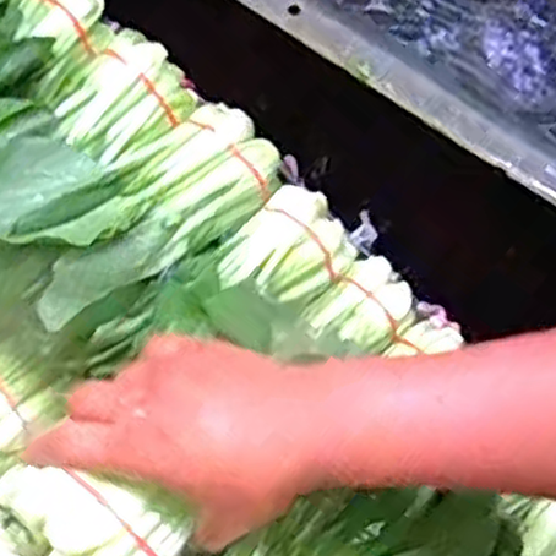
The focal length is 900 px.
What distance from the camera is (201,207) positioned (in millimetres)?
623

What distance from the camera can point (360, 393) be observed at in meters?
0.393

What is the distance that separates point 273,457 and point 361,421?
44mm

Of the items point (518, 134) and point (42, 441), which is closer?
point (42, 441)

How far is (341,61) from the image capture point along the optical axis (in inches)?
27.44

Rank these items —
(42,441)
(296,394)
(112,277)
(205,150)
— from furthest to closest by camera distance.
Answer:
(205,150) → (112,277) → (42,441) → (296,394)

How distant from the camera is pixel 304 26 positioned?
697mm

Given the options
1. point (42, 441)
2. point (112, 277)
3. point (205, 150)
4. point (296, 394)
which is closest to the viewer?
point (296, 394)

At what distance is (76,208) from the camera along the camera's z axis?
1.941 ft

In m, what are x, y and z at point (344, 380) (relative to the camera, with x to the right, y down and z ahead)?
(0.030, 0.046, 0.400)

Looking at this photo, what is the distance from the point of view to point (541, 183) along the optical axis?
662 mm

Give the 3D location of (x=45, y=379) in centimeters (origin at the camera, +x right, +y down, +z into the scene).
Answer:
(-15.6, 6.9, 60.1)

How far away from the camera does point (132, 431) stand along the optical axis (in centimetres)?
42.3

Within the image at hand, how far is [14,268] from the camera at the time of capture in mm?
574

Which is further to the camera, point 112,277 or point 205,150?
point 205,150

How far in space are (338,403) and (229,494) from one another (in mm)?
71

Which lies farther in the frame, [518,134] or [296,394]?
[518,134]

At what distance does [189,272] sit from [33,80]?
0.193 meters

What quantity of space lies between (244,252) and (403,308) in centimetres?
11.8

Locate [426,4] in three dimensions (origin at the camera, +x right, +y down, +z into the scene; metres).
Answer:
(0.122, -0.223, 0.759)

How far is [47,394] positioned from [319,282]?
0.199m

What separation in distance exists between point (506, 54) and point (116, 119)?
32.4 cm

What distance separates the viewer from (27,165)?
1.974 ft
